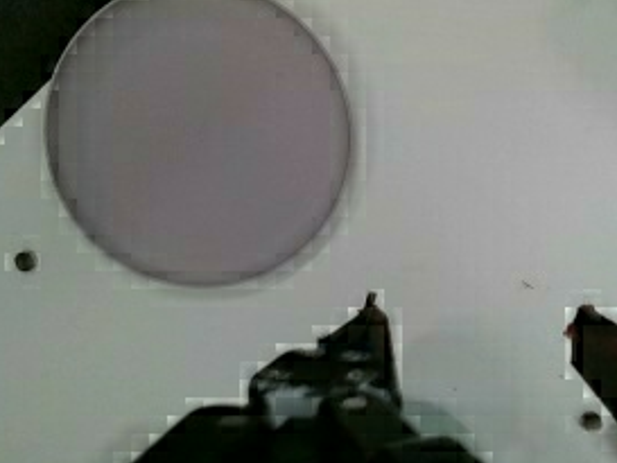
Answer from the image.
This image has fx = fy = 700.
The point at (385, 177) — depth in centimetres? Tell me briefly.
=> Roughly 56.7 cm from the viewpoint.
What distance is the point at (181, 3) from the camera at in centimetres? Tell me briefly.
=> Estimated at 53.4 cm.
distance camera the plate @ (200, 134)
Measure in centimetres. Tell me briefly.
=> Approximately 54.5 cm.
